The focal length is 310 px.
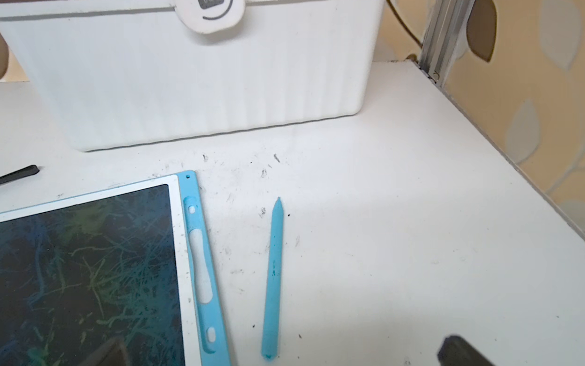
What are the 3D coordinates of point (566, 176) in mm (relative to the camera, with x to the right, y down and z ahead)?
(273, -6, 330)

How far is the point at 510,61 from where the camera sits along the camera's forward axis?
38.5cm

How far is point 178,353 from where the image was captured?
0.574ft

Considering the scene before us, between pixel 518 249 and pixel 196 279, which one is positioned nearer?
pixel 196 279

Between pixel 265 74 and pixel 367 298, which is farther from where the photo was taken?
pixel 265 74

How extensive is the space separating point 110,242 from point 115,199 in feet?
0.149

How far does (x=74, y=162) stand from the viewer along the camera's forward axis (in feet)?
0.961

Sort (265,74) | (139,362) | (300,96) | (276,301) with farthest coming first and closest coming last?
(300,96)
(265,74)
(276,301)
(139,362)

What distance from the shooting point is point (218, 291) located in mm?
204

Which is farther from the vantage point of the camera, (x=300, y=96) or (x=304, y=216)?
(x=300, y=96)

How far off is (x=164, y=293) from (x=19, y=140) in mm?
258

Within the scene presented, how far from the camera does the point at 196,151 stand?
311 mm

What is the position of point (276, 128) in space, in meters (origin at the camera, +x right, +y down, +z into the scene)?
(-0.018, -0.056, 0.342)

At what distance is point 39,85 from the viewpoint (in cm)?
24.5

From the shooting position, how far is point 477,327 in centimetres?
19.5

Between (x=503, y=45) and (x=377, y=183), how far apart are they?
0.850 feet

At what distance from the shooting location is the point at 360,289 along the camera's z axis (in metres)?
0.210

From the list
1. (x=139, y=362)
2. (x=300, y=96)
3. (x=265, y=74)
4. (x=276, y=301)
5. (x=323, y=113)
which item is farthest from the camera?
(x=323, y=113)

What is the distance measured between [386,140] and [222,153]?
0.168 m

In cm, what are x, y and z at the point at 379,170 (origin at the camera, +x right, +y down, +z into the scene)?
(8.0, -1.1, 29.6)

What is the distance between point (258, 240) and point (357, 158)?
0.131 m

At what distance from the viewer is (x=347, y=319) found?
19.5cm

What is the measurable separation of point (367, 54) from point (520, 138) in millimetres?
216
